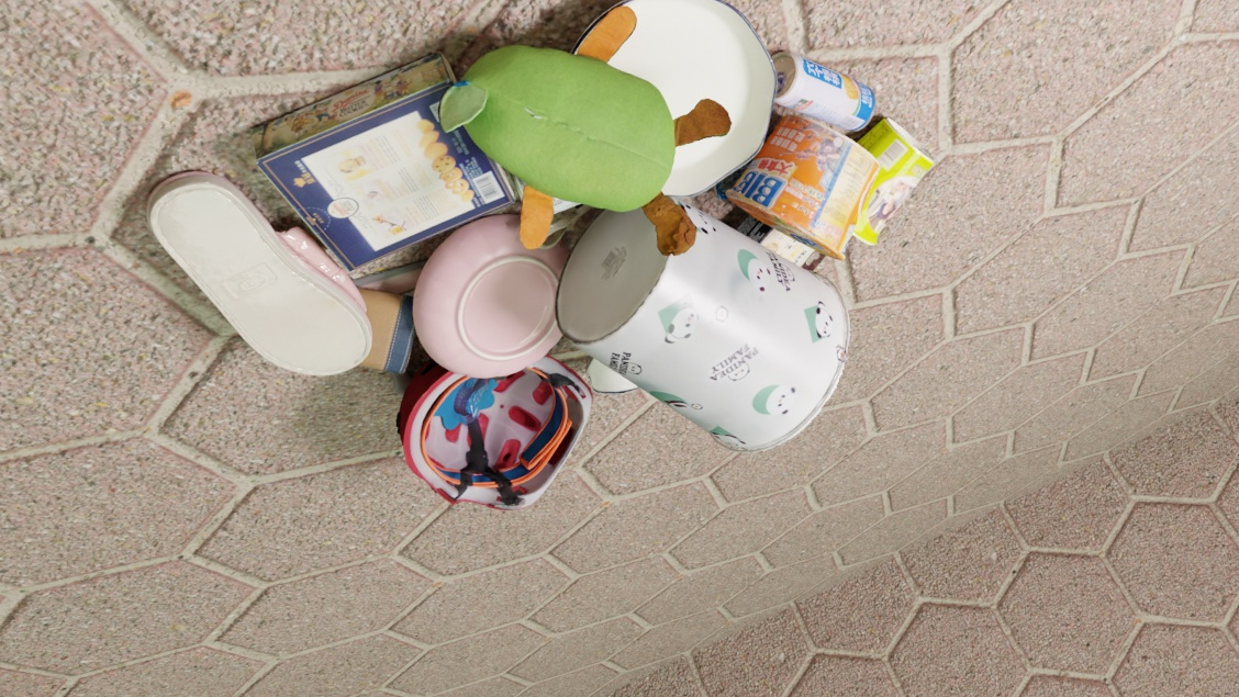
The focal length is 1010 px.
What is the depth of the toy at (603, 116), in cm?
87.8
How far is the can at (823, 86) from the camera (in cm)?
106.9
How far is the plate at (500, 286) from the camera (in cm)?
109.5
